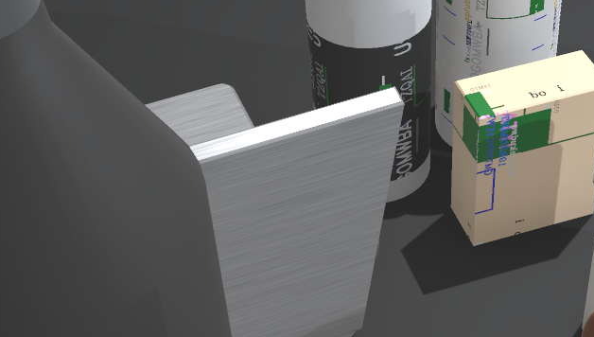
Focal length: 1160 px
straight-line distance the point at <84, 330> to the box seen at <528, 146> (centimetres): 33.5
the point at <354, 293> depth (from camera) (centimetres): 51.2
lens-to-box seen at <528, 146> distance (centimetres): 55.8
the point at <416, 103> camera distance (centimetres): 58.9
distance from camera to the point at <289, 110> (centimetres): 68.7
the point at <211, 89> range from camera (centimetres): 68.8
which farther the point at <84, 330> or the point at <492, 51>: point at <492, 51>
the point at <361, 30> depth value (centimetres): 54.7
